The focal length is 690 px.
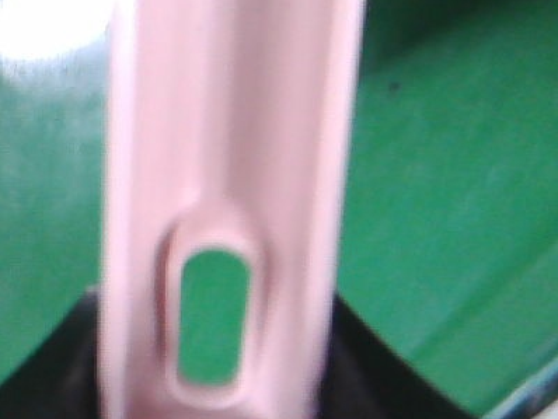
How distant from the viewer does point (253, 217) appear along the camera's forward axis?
0.363ft

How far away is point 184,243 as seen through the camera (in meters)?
0.11

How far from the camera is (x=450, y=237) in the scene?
21.1cm

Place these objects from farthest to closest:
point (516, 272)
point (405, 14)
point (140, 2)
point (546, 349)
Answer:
point (546, 349)
point (516, 272)
point (405, 14)
point (140, 2)

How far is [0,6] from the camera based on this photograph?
167 mm

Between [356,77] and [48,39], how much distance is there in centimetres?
8.0

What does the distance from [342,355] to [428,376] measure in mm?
163

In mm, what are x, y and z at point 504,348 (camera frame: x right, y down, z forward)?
(73, 45, 241)

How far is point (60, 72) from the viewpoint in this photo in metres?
0.18

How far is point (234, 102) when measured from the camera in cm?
11.1

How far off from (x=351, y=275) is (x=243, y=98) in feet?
0.39

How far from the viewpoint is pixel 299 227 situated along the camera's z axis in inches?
4.07

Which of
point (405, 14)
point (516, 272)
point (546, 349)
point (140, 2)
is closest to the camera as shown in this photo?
point (140, 2)

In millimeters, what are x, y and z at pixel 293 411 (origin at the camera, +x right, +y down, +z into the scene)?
(2, 32, 114)

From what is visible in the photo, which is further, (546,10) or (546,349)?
(546,349)

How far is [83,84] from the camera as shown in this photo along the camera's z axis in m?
0.18

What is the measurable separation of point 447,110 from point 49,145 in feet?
0.36

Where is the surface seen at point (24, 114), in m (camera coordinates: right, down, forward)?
(-0.071, -0.026, 0.186)

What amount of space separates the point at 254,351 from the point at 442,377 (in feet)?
0.50

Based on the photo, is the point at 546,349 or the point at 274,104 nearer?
the point at 274,104

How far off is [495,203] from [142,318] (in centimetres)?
13.0

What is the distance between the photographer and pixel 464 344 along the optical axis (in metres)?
0.24

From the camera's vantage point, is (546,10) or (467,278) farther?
(467,278)
